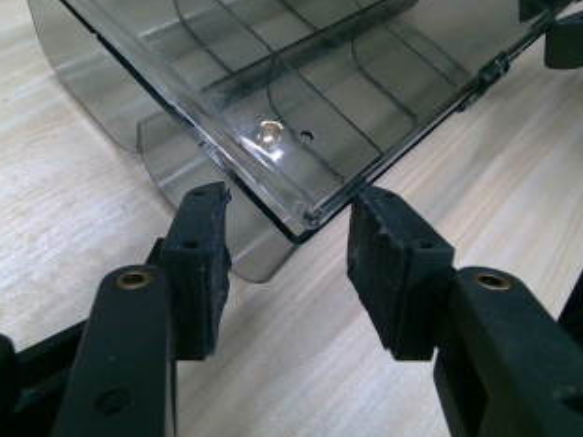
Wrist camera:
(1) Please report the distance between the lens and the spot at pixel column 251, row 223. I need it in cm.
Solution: 9.3 cm
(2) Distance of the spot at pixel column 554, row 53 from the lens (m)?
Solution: 0.186 m
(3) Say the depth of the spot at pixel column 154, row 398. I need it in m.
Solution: 0.050 m
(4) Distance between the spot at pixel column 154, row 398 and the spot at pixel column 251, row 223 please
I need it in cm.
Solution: 4.9 cm
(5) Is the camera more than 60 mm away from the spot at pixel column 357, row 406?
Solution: Yes
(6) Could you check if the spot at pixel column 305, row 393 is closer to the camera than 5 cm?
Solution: No
